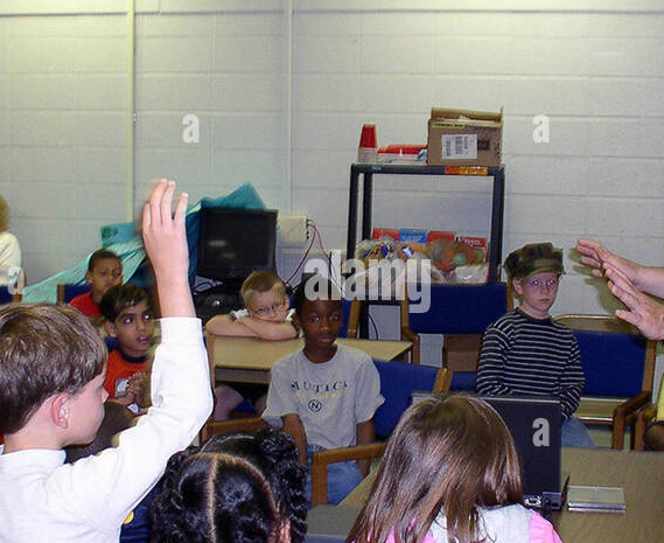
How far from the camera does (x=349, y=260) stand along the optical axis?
7212mm

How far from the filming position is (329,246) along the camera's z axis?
7.71 meters

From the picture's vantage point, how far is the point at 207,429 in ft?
12.4

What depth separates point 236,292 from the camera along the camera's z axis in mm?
7166

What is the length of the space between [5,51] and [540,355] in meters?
5.15

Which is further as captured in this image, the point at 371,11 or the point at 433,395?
the point at 371,11

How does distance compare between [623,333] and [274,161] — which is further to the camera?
[274,161]

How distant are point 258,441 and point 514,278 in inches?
109

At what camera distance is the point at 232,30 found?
25.6 feet

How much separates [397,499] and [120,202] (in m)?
6.52

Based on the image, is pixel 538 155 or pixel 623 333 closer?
pixel 623 333

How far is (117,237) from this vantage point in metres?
7.63

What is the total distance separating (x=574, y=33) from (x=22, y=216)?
3.69 metres

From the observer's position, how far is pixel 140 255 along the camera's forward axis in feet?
23.9

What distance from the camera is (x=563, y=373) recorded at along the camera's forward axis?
4.24 metres

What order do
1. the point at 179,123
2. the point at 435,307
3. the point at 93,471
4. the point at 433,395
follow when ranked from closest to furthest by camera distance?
the point at 93,471, the point at 433,395, the point at 435,307, the point at 179,123

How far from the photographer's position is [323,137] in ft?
25.2

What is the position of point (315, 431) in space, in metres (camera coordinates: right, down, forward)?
(-0.05, 0.54, 4.18)

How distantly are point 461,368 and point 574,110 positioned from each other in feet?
5.66

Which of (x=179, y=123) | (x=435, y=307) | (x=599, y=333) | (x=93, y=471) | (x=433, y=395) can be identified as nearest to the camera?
(x=93, y=471)

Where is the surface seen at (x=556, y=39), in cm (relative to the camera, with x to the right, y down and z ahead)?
(130, -134, 728)

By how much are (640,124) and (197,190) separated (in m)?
2.75

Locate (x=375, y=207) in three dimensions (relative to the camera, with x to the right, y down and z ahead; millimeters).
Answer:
(264, -387, 7616)
